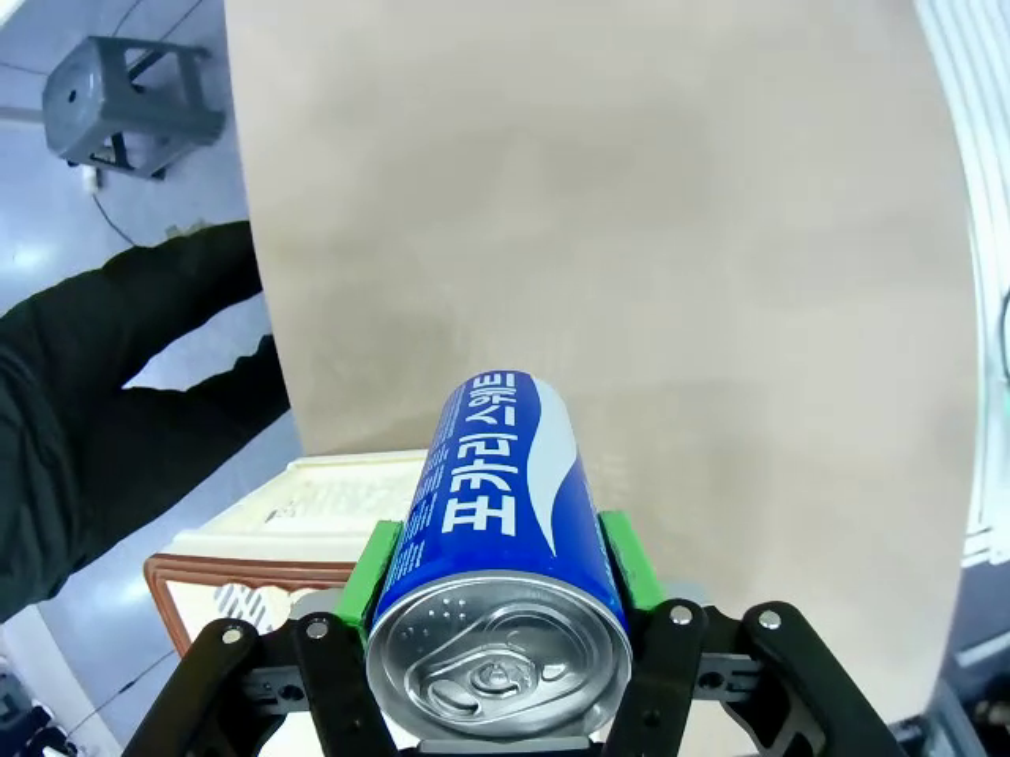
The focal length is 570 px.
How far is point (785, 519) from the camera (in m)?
0.42
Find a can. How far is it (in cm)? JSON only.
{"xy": [499, 642], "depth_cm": 10.0}
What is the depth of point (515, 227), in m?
0.41
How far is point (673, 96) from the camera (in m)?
0.37
